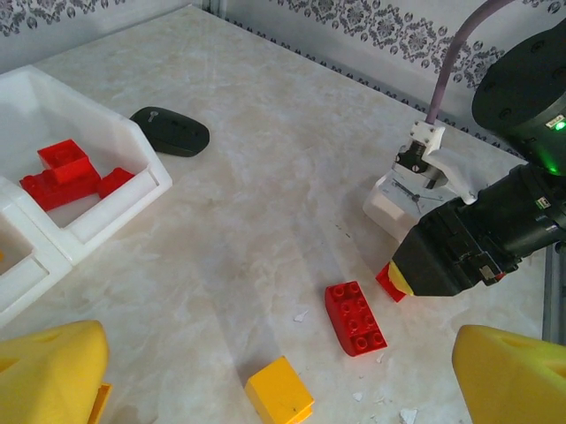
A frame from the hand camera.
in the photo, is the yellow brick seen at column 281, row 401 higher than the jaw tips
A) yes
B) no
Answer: B)
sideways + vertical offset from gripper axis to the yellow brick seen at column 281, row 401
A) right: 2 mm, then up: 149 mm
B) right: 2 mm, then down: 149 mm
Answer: B)
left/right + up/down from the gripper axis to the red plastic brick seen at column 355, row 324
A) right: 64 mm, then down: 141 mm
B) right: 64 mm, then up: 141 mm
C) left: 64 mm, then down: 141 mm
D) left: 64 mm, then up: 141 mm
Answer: A)
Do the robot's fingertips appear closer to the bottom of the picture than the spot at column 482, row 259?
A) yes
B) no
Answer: A)
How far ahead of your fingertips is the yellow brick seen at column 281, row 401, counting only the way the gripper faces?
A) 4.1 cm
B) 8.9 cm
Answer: B)
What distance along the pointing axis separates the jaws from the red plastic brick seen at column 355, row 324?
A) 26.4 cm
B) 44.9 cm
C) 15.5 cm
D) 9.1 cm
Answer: C)
